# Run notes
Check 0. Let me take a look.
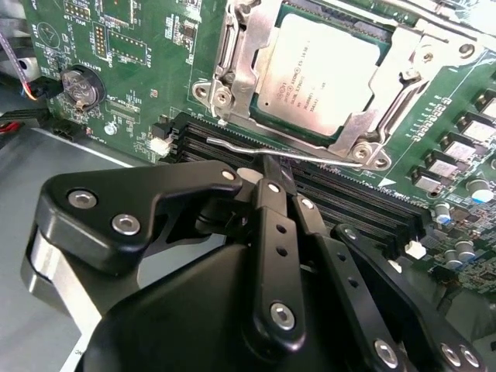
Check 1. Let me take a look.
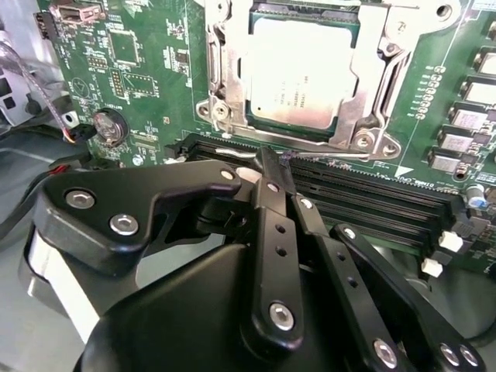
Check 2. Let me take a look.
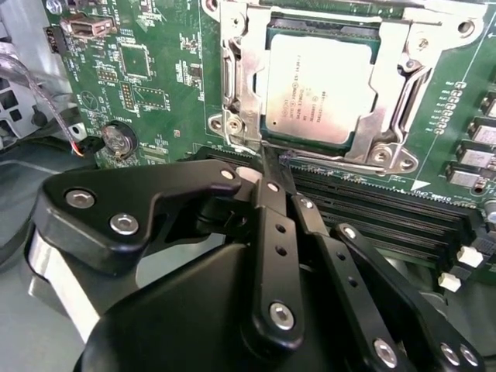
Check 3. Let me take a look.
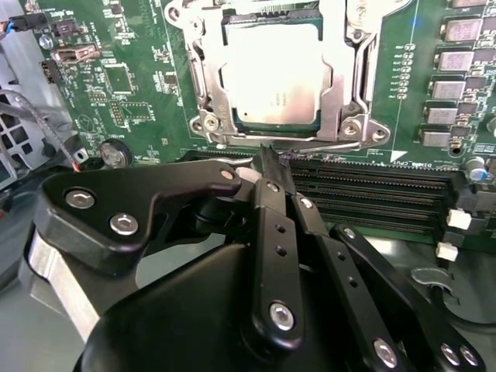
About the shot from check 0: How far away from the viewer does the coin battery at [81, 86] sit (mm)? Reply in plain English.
It's about 163mm away.
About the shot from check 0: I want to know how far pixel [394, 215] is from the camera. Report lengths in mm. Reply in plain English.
Maybe 165mm.
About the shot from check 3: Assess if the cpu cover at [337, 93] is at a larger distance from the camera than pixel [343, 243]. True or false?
true
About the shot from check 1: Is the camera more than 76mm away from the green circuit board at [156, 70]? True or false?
true
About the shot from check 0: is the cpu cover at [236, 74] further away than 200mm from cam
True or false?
false
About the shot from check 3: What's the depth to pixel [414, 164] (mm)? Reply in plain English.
It's roughly 142mm from the lens.
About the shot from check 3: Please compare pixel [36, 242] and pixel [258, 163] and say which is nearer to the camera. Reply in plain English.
It looks like pixel [36, 242] is nearer.
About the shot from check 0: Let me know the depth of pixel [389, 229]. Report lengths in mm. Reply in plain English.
About 171mm.
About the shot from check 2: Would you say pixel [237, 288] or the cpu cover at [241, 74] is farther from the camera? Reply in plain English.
It's the cpu cover at [241, 74].
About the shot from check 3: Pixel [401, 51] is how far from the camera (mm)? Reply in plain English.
119mm from the camera.
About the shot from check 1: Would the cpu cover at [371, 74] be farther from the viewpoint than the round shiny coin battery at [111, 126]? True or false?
false
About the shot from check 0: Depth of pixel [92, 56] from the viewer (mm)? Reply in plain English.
Pixel [92, 56] sits about 156mm away.
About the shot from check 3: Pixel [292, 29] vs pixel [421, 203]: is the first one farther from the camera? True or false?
false
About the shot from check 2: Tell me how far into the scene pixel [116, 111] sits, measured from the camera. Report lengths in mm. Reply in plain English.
Approximately 182mm.
